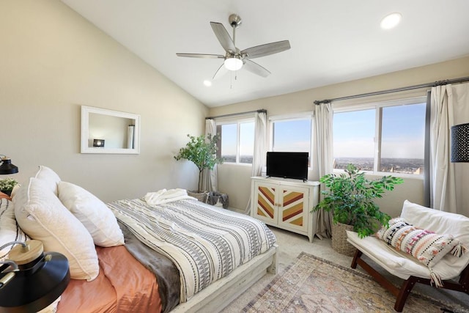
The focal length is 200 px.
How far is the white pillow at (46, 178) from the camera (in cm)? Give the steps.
Endpoints: (35, 174), (57, 192)
Real size ≈ 22.7 cm
Size in pixels = √((57 - 35)² + (192 - 174)²) = 28 px
Depth = focal length · real size / size in pixels = 200 · 22.7 / 28 = 162.1 cm
